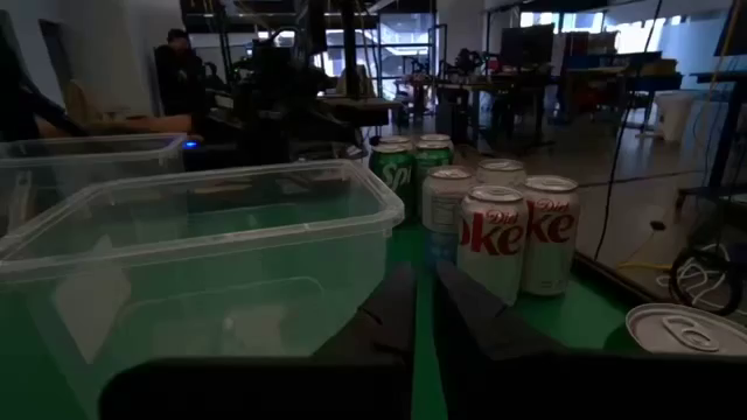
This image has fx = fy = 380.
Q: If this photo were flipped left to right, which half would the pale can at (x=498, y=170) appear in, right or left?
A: left
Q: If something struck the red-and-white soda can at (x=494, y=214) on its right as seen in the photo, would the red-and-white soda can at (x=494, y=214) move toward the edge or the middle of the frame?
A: the middle
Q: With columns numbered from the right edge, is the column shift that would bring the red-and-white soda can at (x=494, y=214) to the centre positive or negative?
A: positive
